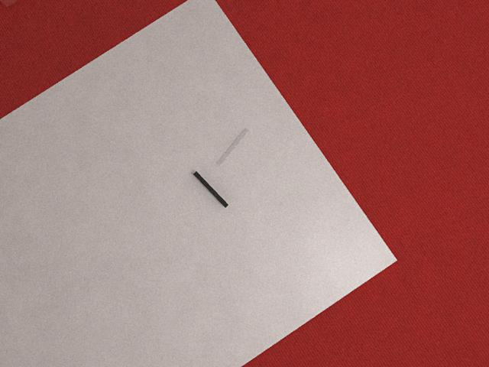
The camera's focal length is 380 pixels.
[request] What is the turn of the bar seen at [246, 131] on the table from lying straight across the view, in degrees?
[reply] 51
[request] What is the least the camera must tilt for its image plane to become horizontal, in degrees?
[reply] 7
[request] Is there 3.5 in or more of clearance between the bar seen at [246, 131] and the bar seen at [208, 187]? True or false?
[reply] False
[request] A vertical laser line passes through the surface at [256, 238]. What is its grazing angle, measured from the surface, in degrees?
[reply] 90
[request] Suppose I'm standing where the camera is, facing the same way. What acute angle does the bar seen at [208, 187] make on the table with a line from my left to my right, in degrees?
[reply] 46
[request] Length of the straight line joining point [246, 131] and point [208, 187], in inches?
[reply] 6.0
